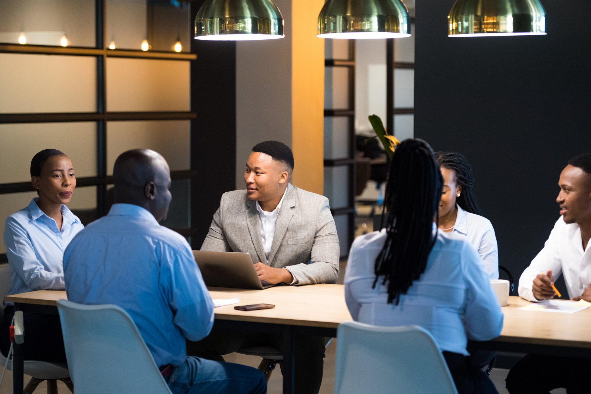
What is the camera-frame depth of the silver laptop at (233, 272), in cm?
594.7
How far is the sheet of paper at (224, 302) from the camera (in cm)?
542.9
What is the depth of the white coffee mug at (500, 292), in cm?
534.8
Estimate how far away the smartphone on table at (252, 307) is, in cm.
524.8
